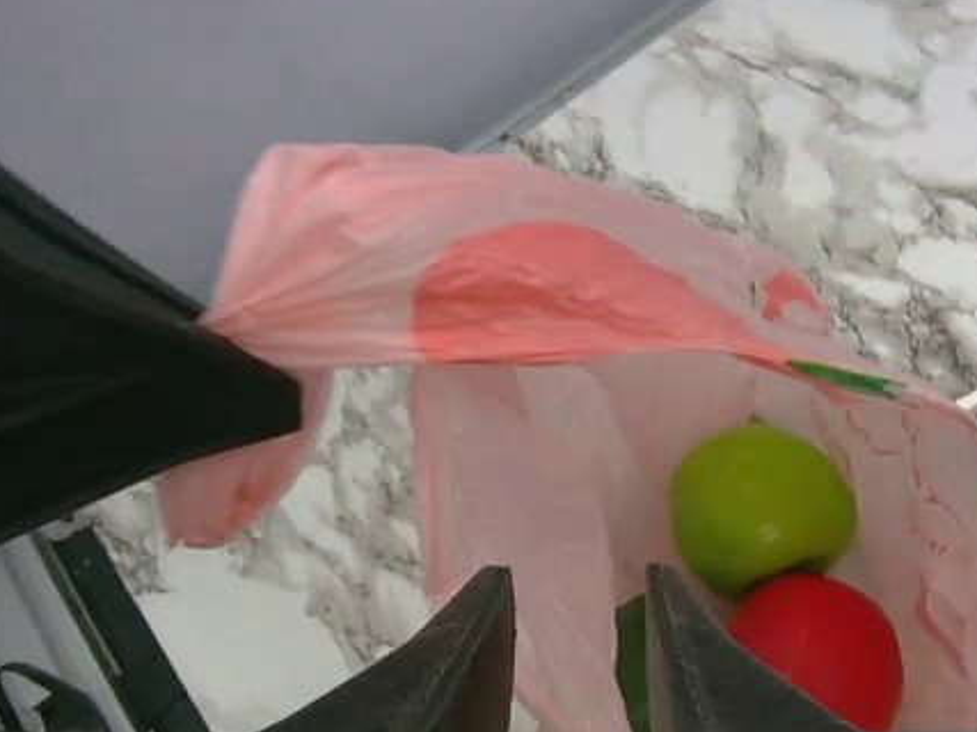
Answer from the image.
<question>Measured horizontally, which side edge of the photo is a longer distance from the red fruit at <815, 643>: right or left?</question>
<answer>Left</answer>
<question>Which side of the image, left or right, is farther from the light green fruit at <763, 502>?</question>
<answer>Left</answer>
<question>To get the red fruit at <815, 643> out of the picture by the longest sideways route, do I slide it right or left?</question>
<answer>Left</answer>
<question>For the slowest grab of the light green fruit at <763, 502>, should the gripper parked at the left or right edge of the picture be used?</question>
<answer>Left</answer>
